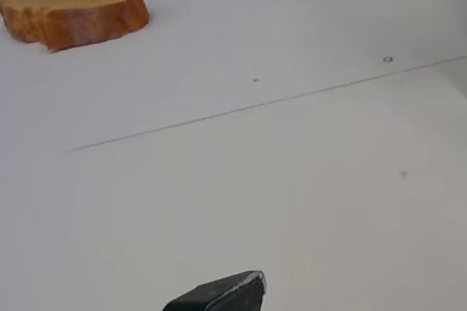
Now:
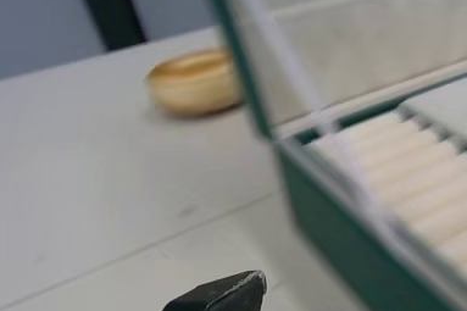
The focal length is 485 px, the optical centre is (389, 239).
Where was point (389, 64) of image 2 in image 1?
out of view
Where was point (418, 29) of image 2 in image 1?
out of view
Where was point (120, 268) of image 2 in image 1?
[332, 95]
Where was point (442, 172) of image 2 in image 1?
out of view
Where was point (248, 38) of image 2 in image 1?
out of view
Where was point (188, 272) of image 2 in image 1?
[398, 105]
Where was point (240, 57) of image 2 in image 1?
out of view
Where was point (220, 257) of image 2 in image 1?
[428, 98]
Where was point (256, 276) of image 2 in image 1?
on the gripper
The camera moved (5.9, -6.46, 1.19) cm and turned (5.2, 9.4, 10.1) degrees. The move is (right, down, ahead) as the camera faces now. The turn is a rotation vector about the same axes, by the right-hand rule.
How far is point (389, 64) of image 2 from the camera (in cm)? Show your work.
Same point in image 1: out of view, so can't triangulate
Depth by eye ≈ 28.8 cm
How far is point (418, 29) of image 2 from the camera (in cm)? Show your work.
Same point in image 1: out of view, so can't triangulate
Depth by eye ≈ 29.1 cm
